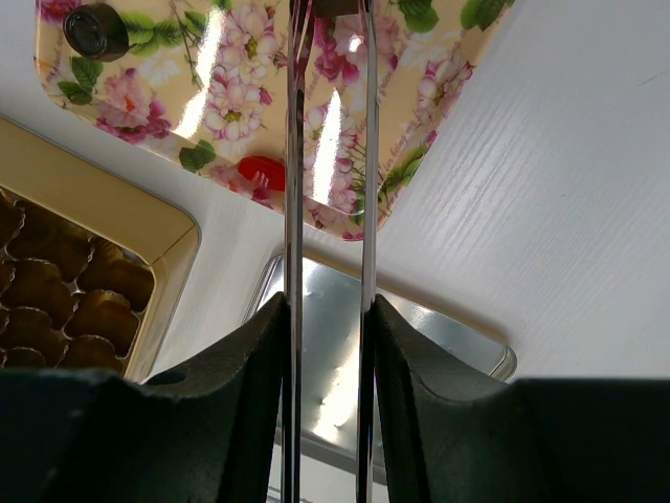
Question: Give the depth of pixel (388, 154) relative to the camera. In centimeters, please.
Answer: It's 23.1 centimeters away.

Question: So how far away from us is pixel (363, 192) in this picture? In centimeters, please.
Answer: The camera is 24.4 centimeters from pixel (363, 192).

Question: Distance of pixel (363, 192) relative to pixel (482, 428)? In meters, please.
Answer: 0.206 meters or so.

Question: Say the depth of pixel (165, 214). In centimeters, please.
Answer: About 25.6 centimeters from the camera.

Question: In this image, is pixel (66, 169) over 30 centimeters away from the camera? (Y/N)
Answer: N.

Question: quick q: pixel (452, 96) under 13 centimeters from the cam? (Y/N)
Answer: N.

